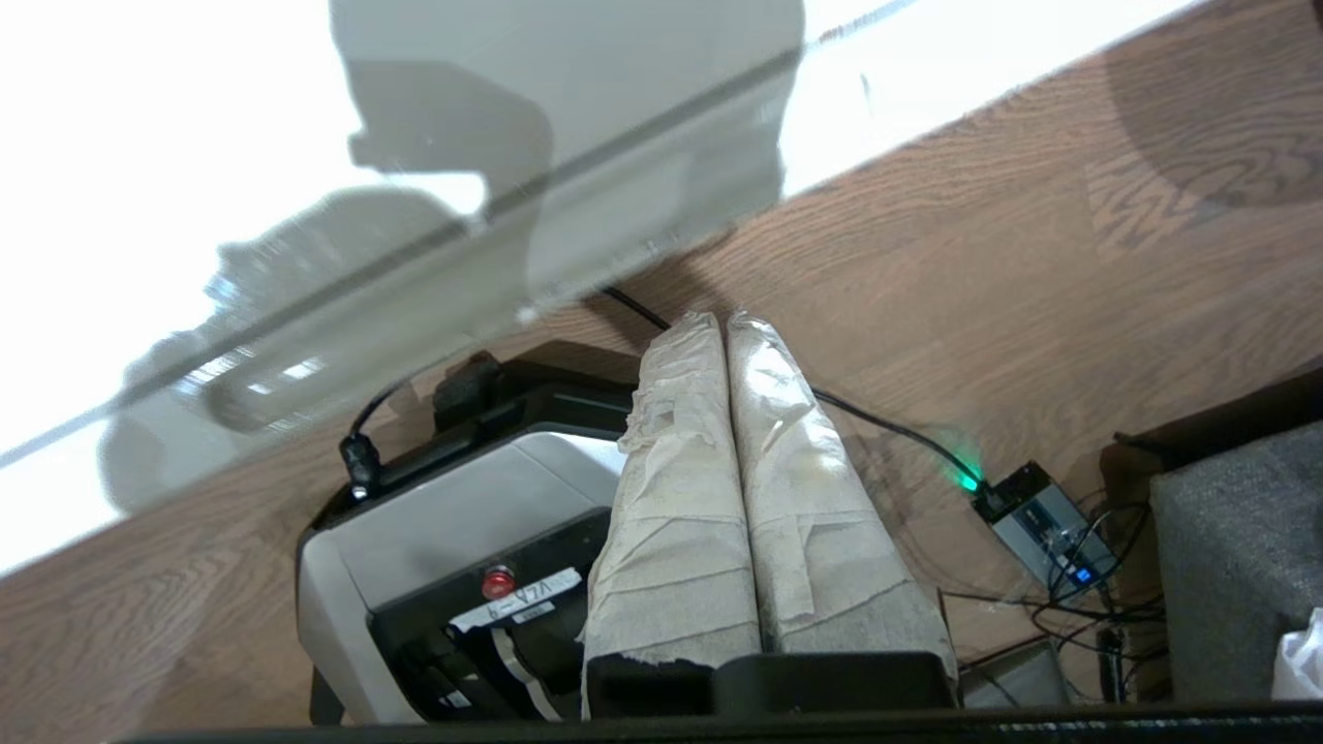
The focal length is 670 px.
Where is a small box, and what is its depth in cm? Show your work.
Pixel: (1044, 517)
Edges: (1017, 558), (1076, 506)
Size in the image = sqrt((1076 - 1017)**2 + (558 - 506)**2) = 79 px
Physical size ~ 10.2 cm
Distance from the camera = focal length * physical size / size in the image = 670 * 10.2 / 79 = 86.5 cm
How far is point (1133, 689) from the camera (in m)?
1.059
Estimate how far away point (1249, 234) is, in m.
0.760
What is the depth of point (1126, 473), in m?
0.899
